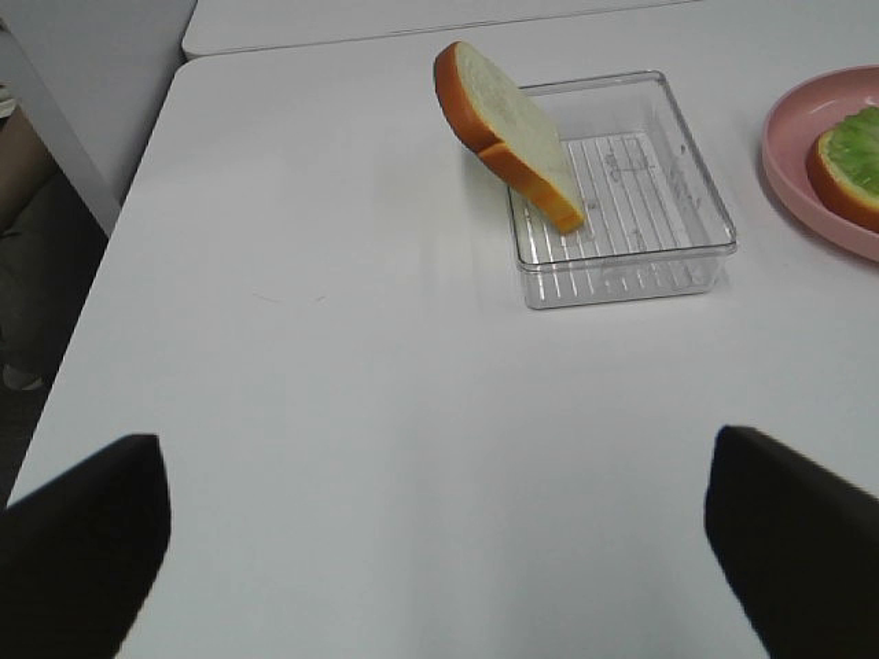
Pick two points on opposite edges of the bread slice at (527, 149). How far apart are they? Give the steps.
Actual size ≈ 14.4 cm
Endpoints: (434, 62), (583, 202)
Size in pixels = √((583 - 434)² + (202 - 62)²) = 204 px
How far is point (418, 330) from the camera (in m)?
0.447
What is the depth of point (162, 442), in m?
0.411
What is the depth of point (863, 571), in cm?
8.2
